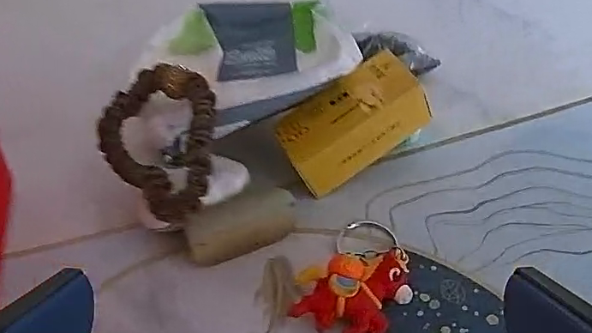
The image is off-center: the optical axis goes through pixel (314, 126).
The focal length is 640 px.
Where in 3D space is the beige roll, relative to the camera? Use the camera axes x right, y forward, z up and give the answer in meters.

-0.027, 0.280, -0.049

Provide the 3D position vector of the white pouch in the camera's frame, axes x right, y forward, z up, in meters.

-0.021, 0.309, 0.031

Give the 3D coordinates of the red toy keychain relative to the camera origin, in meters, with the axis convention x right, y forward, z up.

0.021, 0.254, -0.071

